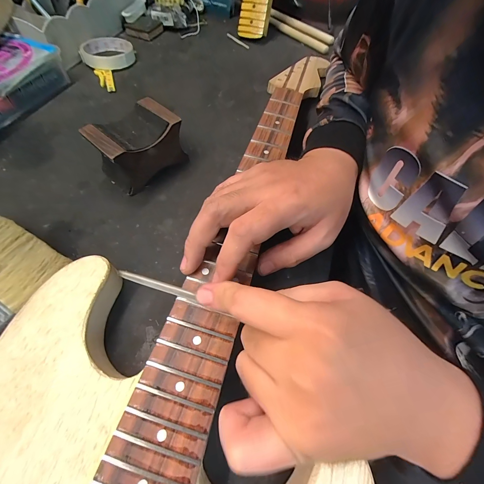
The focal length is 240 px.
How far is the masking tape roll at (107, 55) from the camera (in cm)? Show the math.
Opposite edges: (78, 53), (135, 53)
Real size ≈ 9.8 cm
Apparent size = 135 - 78 = 57 px
Distance from the camera = focal length · real size / apparent size = 240 · 9.8 / 57 = 41.3 cm
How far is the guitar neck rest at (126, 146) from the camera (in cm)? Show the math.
Opposite edges: (102, 168), (181, 119)
Real size ≈ 11.2 cm
Apparent size = √((181 - 102)² + (168 - 119)²) = 93 px
Distance from the camera = focal length · real size / apparent size = 240 · 11.2 / 93 = 28.9 cm
